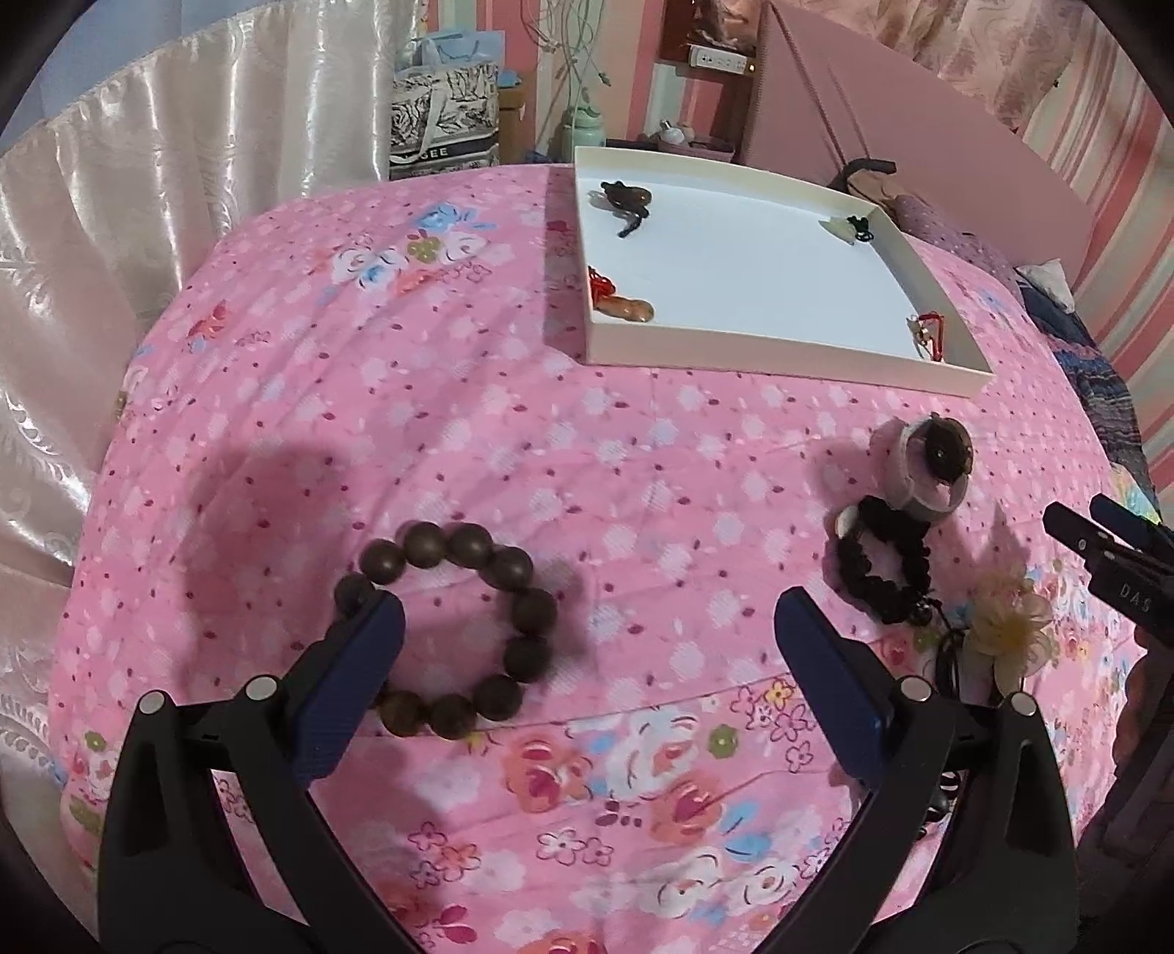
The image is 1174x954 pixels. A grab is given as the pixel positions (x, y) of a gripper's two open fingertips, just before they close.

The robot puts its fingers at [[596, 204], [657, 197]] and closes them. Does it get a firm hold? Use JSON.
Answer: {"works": true}

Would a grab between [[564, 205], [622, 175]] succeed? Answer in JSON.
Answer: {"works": false, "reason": "misses"}

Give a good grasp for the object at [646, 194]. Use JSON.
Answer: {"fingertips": [[588, 211], [667, 196]]}

